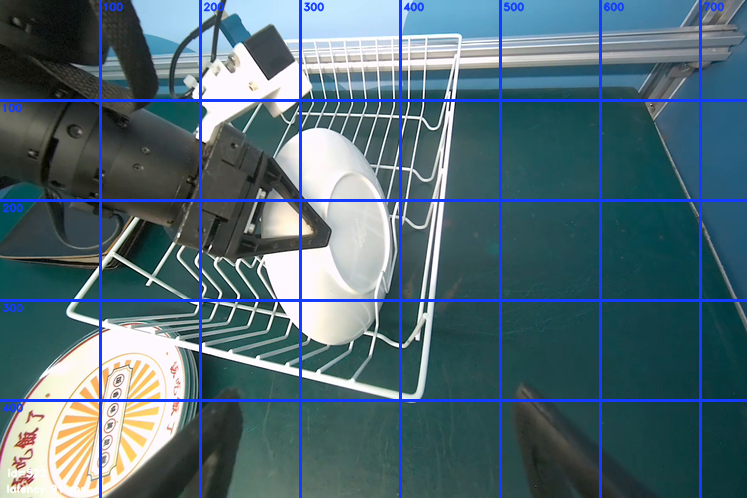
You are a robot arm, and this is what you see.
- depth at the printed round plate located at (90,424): 31.9 cm
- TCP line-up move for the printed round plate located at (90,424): left: 30.8 cm, then down: 23.1 cm
